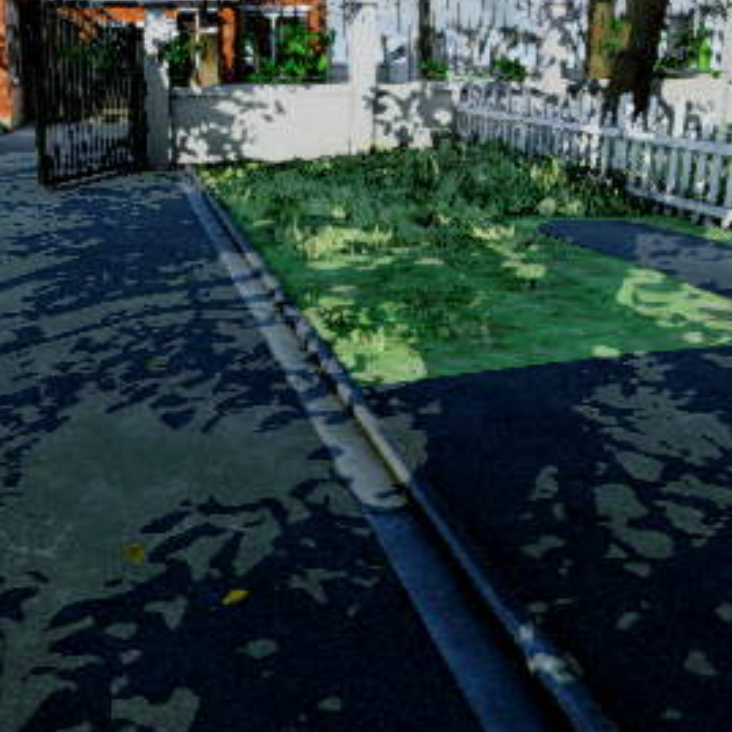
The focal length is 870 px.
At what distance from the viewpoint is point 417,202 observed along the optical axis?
9.59 metres

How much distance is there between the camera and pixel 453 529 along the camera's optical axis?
3.36 m

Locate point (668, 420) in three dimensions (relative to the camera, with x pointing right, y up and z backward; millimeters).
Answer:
(1350, -223, -4333)

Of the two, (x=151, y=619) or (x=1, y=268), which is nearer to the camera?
(x=151, y=619)

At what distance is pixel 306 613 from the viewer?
289 cm

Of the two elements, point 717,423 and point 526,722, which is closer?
point 526,722

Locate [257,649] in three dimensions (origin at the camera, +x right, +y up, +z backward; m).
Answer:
(-0.35, -0.84, -2.70)

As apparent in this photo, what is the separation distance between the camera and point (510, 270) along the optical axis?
7.01 meters

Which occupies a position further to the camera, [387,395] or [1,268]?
[1,268]

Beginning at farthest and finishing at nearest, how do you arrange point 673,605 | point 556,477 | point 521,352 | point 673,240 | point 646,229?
point 646,229 → point 673,240 → point 521,352 → point 556,477 → point 673,605

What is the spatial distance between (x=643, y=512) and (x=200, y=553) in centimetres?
168

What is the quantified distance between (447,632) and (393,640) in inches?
7.2

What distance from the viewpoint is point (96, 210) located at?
9516 mm

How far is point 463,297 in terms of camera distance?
6.28 metres

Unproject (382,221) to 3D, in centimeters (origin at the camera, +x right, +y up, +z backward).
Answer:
(12, 154, -915)

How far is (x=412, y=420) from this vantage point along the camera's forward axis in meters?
4.36

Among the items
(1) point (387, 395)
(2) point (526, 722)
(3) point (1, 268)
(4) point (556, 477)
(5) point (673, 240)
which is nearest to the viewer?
(2) point (526, 722)

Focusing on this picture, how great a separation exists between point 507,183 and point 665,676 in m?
8.54

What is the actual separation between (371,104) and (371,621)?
12.1m

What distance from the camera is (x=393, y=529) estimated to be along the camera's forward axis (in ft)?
11.3

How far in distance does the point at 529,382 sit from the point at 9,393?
2.74 meters

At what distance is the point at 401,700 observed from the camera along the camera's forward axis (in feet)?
8.43

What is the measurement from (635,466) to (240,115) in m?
11.0
